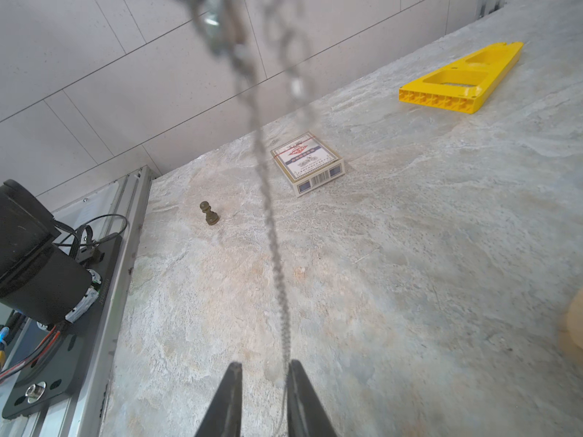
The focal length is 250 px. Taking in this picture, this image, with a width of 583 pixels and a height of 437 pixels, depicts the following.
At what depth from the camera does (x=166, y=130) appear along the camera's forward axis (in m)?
0.478

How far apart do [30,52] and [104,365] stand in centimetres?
46.8

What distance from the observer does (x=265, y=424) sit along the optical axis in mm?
143

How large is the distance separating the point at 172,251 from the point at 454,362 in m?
0.277

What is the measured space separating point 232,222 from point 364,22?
1.501 feet

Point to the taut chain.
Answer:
(274, 245)

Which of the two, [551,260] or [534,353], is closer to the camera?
[534,353]

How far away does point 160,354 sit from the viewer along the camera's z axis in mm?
192

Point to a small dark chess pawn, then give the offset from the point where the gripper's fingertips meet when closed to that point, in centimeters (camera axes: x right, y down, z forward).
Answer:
(208, 213), offset (-9.4, -6.1, 20.2)

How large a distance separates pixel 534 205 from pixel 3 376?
47.3 centimetres

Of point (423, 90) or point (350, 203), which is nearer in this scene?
point (350, 203)

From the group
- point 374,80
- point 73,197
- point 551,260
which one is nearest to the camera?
point 551,260

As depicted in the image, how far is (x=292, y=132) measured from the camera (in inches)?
16.12

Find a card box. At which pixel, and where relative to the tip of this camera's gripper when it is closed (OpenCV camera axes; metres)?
(308, 163), offset (0.028, -0.115, 0.206)

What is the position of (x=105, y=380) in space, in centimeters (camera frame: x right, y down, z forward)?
(-16.6, 13.5, 19.3)

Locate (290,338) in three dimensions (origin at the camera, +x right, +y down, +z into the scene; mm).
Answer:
(-2, 83, 178)

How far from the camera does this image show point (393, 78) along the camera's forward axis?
0.431m

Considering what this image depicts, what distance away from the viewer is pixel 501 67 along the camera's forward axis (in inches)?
12.87

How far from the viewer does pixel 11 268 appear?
0.184 metres

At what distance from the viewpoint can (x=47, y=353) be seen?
20.7cm
